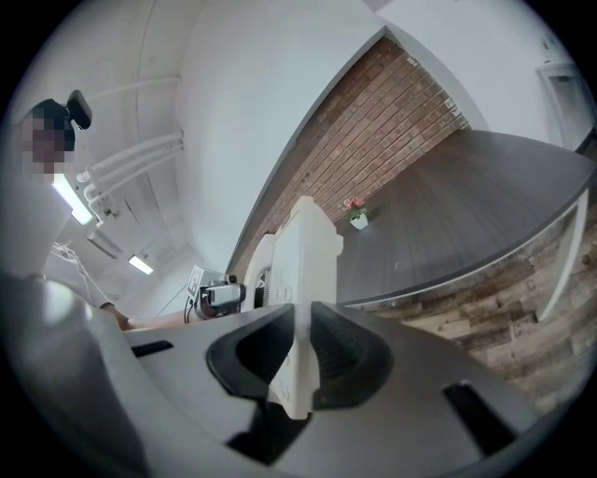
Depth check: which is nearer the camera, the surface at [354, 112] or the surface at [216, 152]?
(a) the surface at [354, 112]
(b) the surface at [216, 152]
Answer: (a) the surface at [354, 112]
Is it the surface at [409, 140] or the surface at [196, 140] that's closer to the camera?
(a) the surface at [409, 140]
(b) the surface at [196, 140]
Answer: (a) the surface at [409, 140]
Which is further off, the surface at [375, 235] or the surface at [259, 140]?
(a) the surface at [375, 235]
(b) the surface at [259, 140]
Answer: (b) the surface at [259, 140]
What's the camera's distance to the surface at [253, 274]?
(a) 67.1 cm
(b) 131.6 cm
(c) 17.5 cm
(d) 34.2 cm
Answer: (c) 17.5 cm
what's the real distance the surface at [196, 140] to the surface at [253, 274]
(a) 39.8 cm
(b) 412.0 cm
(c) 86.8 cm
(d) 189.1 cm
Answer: (d) 189.1 cm
